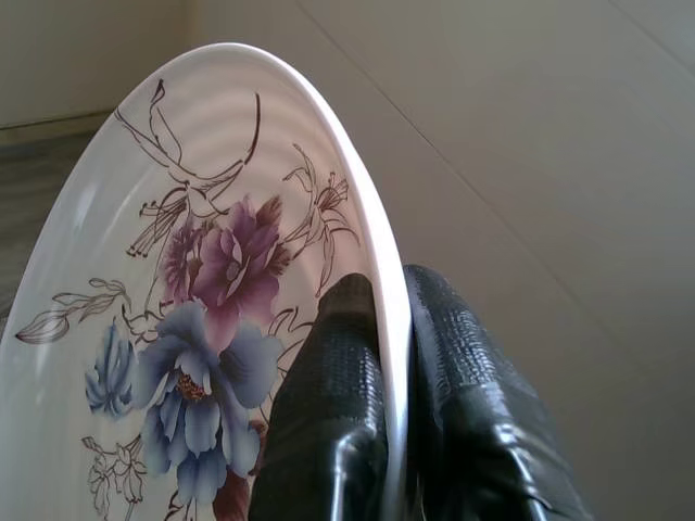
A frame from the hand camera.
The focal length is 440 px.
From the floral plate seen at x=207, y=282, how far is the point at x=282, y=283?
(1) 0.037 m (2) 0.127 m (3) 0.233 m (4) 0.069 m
1
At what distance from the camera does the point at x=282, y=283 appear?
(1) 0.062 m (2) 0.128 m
2
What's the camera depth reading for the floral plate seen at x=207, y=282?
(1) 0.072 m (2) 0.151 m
2
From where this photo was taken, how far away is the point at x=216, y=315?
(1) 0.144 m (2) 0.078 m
1
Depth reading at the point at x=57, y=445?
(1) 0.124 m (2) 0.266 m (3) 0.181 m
3
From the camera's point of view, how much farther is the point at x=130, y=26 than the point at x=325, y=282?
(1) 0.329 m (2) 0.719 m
2
